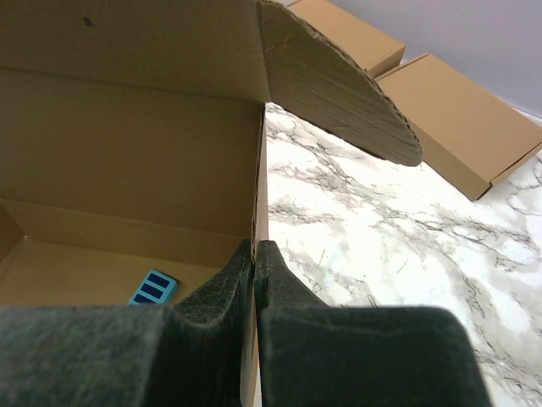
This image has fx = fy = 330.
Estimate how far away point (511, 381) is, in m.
0.291
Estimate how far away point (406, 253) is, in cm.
35.1
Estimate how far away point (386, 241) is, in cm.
35.8
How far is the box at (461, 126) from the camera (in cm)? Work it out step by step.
Physical size ~ 19.9 cm
Opposite edges: (394, 69), (514, 171)
Size in pixels = sqrt((514 - 394)**2 + (171 - 69)**2) = 157 px
Depth = focal length * physical size / size in pixels = 330 * 19.9 / 157 = 41.8 cm
